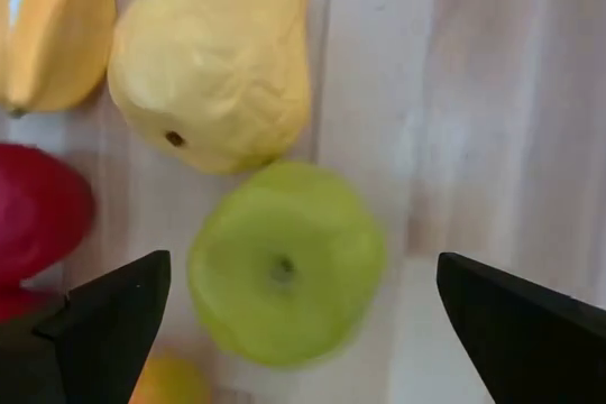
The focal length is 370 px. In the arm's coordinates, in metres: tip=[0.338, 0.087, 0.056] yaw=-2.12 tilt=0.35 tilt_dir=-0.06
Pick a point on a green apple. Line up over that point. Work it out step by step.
Green apple: pixel (272, 229)
Where the gripper would land: (306, 261)
Gap right in the image ≈ -0.011 m
Gap up in the image ≈ 0.010 m
Image right, in the arm's axes = (cos(yaw), sin(yaw)) = (cos(-2.12), sin(-2.12)) = (-0.522, -0.853)
Image up, in the arm's axes = (-sin(yaw), cos(yaw)) = (0.853, -0.522)
Move = gap right * image right + gap up * image up = -0.011 * (-0.522, -0.853) + 0.010 * (0.853, -0.522) = (0.014, 0.004) m
Target = tip + move = (0.338, 0.087) + (0.014, 0.004) = (0.352, 0.091) m
Length of the move = sqrt(0.014^2 + 0.004^2) = 0.015 m
Lined up already (within 0.02 m)? 0.015 < 0.02, so yes
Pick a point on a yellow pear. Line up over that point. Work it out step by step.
Yellow pear: pixel (209, 84)
Where the gripper would land: (306, 261)
Gap right in the image ≈ -0.030 m
Gap up in the image ≈ 0.054 m
Image right, in the arm's axes = (cos(yaw), sin(yaw)) = (cos(-2.12), sin(-2.12)) = (-0.522, -0.853)
Image up, in the arm's axes = (-sin(yaw), cos(yaw)) = (0.853, -0.522)
Move = gap right * image right + gap up * image up = -0.030 * (-0.522, -0.853) + 0.054 * (0.853, -0.522) = (0.062, -0.003) m
Target = tip + move = (0.338, 0.087) + (0.062, -0.003) = (0.400, 0.084) m
Length of the move = sqrt(0.062^2 + (-0.003)^2) = 0.062 m
Lined up already (within 0.02 m)? 0.062 >= 0.02, so no
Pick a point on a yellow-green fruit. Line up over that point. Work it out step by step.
Yellow-green fruit: pixel (172, 383)
Where the gripper would land: (306, 261)
Gap right in the image ≈ -0.058 m
Gap up in the image ≈ -0.062 m
Image right, in the arm's axes = (cos(yaw), sin(yaw)) = (cos(-2.12), sin(-2.12)) = (-0.522, -0.853)
Image up, in the arm's axes = (-sin(yaw), cos(yaw)) = (0.853, -0.522)
Move = gap right * image right + gap up * image up = -0.058 * (-0.522, -0.853) + (-0.062) * (0.853, -0.522) = (-0.023, 0.082) m
Target = tip + move = (0.338, 0.087) + (-0.023, 0.082) = (0.315, 0.169) m
Length of the move = sqrt((-0.023)^2 + 0.082^2) = 0.085 m
Lined up already (within 0.02 m)? 0.085 >= 0.02, so no
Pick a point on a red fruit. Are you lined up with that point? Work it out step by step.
Red fruit: pixel (2, 201)
Where the gripper would land: (306, 261)
Gap right in the image ≈ -0.125 m
Gap up in the image ≈ 0.016 m
Image right, in the arm's axes = (cos(yaw), sin(yaw)) = (cos(-2.12), sin(-2.12)) = (-0.522, -0.853)
Image up, in the arm's axes = (-sin(yaw), cos(yaw)) = (0.853, -0.522)
Move = gap right * image right + gap up * image up = -0.125 * (-0.522, -0.853) + 0.016 * (0.853, -0.522) = (0.079, 0.098) m
Target = tip + move = (0.338, 0.087) + (0.079, 0.098) = (0.417, 0.185) m
Length of the move = sqrt(0.079^2 + 0.098^2) = 0.126 m
Lined up (within 0.02 m)? 0.126 >= 0.02, so no
